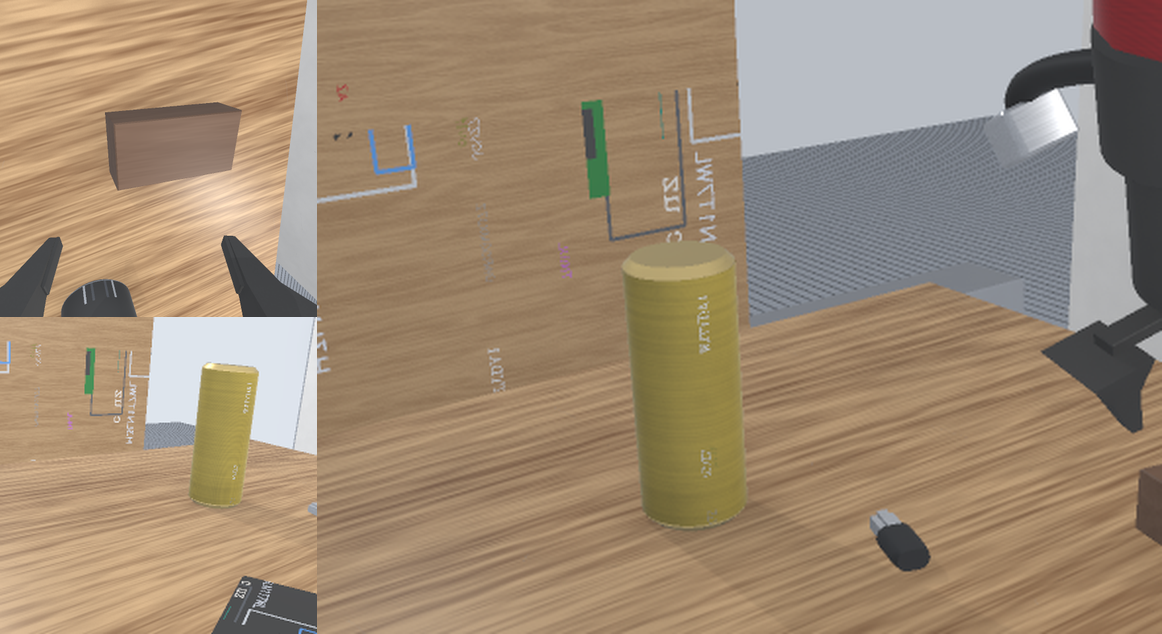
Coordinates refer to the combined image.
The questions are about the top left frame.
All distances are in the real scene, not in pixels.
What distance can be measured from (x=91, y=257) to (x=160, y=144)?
13.9 centimetres

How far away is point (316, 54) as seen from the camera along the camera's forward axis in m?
0.387

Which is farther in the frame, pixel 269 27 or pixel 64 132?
pixel 269 27

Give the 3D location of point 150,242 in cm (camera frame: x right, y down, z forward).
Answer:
(-0.9, 8.8, 24.6)

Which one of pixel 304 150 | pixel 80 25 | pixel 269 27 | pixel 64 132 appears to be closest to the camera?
pixel 80 25

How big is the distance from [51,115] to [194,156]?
108 millimetres

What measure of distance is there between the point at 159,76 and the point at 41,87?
0.277 ft

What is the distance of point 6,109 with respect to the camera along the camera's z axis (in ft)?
0.482

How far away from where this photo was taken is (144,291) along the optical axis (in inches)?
10.85

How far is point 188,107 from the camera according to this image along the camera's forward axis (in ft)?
0.616

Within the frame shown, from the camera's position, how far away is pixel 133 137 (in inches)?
6.11

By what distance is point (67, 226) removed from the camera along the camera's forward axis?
0.658 ft

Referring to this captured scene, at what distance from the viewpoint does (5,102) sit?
0.145m

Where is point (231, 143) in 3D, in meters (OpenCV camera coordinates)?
(0.056, -0.012, 0.189)

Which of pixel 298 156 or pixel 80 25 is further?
pixel 298 156

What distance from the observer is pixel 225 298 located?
13.70 inches

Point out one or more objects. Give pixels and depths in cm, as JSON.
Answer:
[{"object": "block", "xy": [170, 143], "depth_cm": 16.8}]

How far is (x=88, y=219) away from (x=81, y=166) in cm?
5.4
